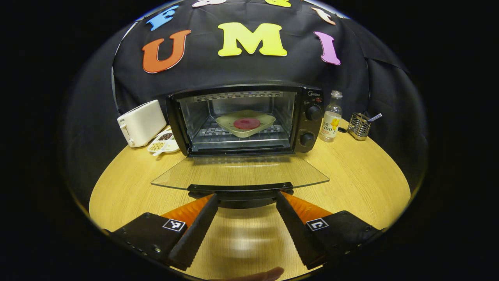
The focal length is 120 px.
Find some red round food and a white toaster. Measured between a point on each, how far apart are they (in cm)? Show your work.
Red round food: pixel (245, 123), depth ≈ 35.1 cm
White toaster: pixel (142, 132), depth ≈ 34.9 cm
Difference in the image plane ≈ 39.4 cm
Depth difference = 35.1 − 34.9 = 0.2 cm
Total distance = √(difference in the image plane² + depth difference²) = √(39.4² + 0.2²) = 39.4 cm
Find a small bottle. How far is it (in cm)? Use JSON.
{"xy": [333, 112], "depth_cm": 30.0}
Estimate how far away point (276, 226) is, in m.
0.16
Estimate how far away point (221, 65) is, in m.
0.46
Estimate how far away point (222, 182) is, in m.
0.25
